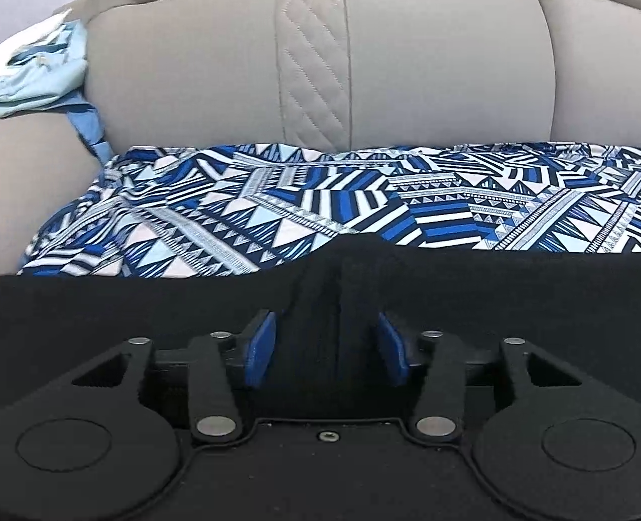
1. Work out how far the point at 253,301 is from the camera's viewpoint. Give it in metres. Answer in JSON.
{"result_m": 0.193}
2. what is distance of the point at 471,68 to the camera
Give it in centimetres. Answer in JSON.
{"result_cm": 39.3}
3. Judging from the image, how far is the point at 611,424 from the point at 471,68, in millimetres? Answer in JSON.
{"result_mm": 455}
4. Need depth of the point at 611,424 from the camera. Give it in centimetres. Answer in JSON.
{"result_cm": 5.0}
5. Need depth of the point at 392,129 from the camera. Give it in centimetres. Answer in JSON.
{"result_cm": 43.3}
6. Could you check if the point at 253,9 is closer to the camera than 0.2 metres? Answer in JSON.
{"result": false}
